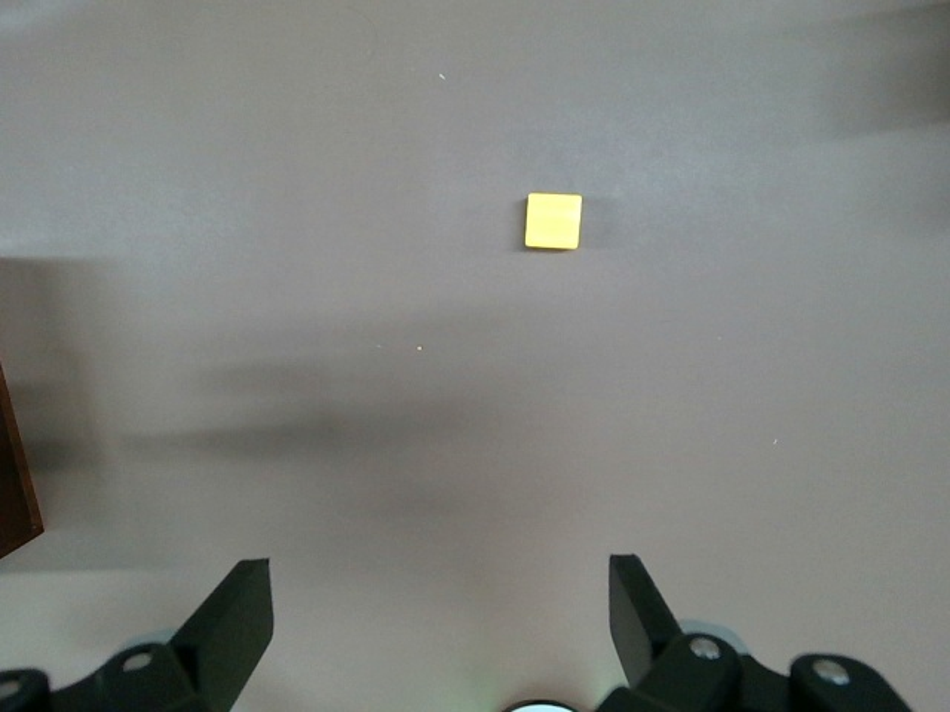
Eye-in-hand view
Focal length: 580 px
To reach the yellow block located at (552, 226), the hand has to go right.
Along where the gripper points, the separation between its tips and the yellow block located at (552, 226) is 39.4 cm.
